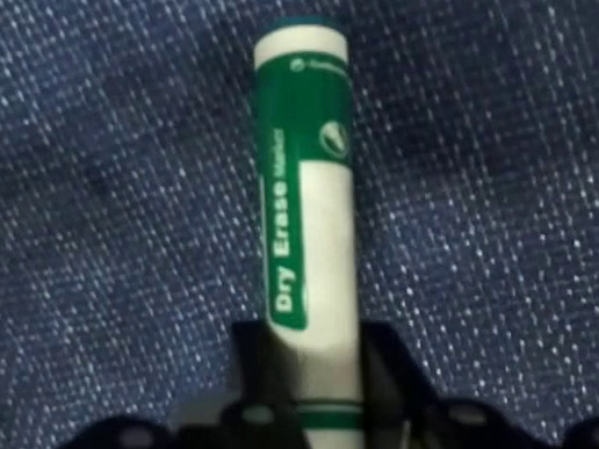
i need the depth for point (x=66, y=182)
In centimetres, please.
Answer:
21.3
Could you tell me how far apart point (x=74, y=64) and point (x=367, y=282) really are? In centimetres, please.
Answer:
9.2
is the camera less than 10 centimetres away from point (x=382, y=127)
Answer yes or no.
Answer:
No
